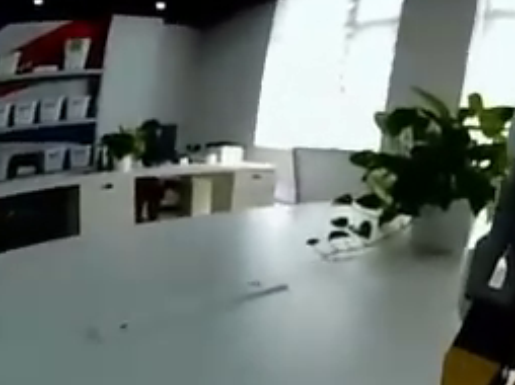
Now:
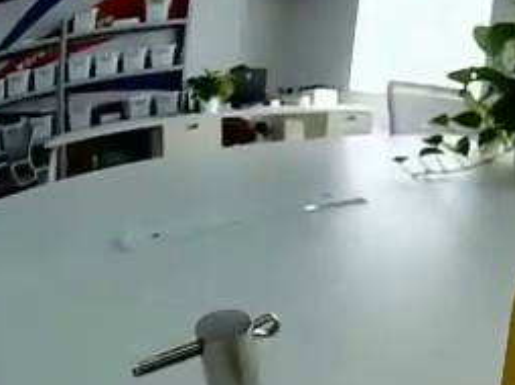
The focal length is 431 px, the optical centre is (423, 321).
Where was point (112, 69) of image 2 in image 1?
[29, 119]
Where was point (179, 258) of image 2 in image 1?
[151, 349]
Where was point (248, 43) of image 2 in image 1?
[159, 97]
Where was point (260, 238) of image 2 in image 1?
[212, 328]
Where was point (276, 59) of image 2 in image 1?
[185, 114]
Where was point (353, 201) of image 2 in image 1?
[278, 288]
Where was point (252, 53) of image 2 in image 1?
[162, 108]
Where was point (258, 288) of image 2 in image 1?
[220, 378]
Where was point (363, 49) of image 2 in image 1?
[268, 105]
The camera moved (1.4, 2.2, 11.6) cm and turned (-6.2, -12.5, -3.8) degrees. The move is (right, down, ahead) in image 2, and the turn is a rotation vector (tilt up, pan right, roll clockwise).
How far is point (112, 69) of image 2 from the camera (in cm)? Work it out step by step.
In image 1: (29, 119)
Lens distortion: too large to triangulate
Depth ~ 303.8 cm
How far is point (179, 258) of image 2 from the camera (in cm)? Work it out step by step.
In image 1: (151, 349)
Lens distortion: too large to triangulate
Depth ~ 32.2 cm
